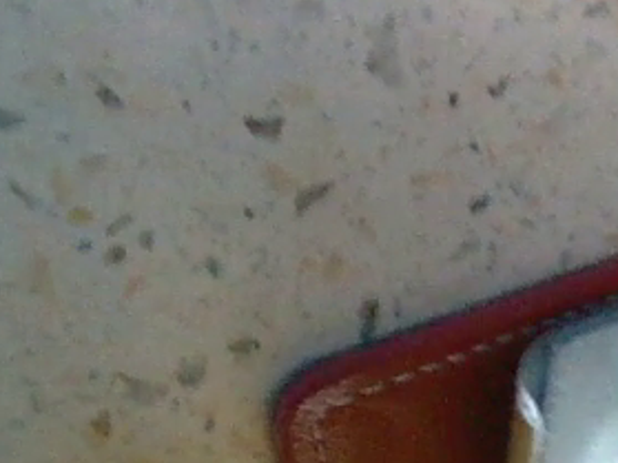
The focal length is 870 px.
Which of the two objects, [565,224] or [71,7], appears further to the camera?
[565,224]

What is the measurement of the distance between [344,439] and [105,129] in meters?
0.037

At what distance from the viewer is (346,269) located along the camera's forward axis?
0.078 metres

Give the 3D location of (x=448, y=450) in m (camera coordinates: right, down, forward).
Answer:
(0.015, 0.023, 0.088)

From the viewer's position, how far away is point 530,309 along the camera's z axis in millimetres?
87

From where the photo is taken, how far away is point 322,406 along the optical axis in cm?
8.1

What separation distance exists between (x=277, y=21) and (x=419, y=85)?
0.046 ft

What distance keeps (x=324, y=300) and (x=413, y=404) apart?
15 mm

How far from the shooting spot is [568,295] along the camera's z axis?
8.9 cm

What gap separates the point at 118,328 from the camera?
72mm

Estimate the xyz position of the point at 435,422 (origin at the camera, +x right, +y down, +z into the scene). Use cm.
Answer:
(1.3, 1.9, 8.6)

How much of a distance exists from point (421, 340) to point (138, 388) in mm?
27

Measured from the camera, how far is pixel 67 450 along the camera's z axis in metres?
0.074

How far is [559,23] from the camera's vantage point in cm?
7.8

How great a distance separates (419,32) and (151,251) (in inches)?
1.12

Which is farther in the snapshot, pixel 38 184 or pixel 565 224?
pixel 565 224

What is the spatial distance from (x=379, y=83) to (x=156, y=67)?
19mm

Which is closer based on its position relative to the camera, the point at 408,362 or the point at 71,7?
the point at 71,7

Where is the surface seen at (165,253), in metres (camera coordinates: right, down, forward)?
(-0.011, 0.002, 0.071)

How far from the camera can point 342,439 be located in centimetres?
8.3

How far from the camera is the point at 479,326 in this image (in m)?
0.085
